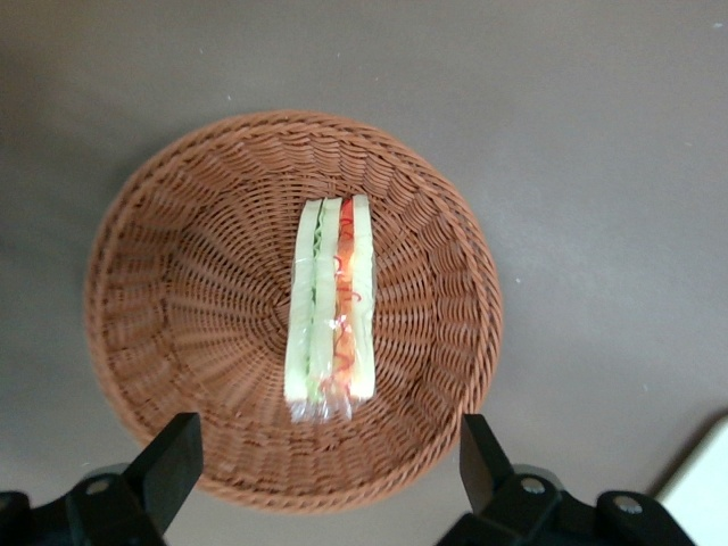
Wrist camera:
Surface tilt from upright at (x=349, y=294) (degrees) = 46
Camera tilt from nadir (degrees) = 10
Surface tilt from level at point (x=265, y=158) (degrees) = 60
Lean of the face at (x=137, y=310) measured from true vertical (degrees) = 33
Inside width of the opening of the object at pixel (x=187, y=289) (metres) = 0.273
